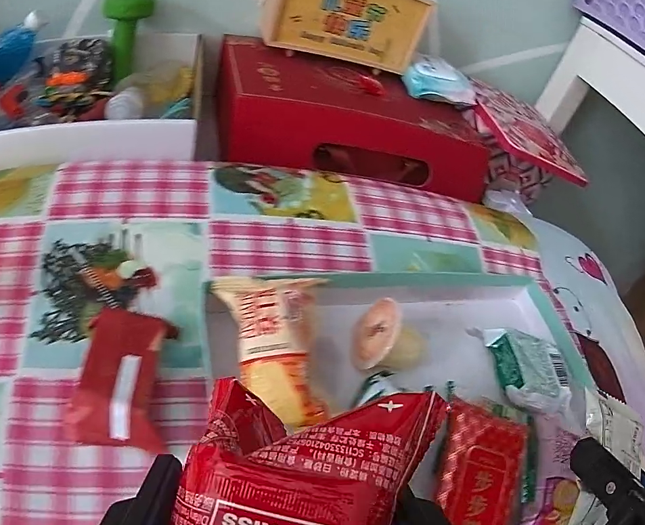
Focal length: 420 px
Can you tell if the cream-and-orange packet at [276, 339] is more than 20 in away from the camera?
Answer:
No
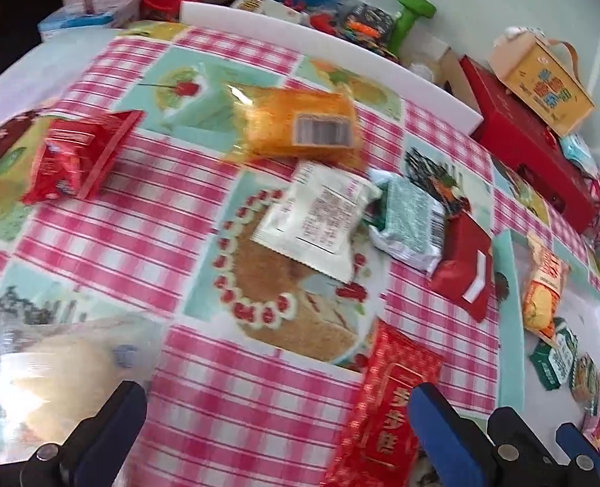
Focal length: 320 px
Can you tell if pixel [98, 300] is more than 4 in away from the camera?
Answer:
Yes
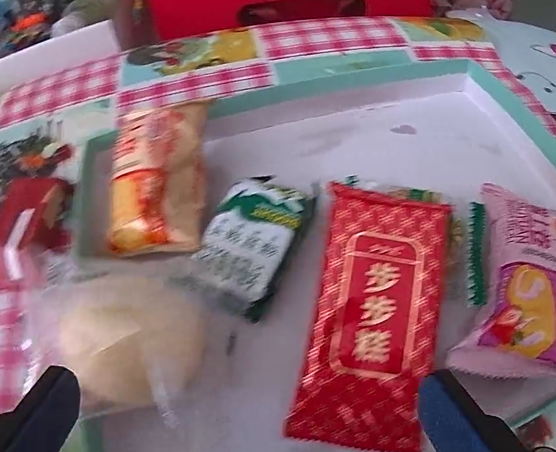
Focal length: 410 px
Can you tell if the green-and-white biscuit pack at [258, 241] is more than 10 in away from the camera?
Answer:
No
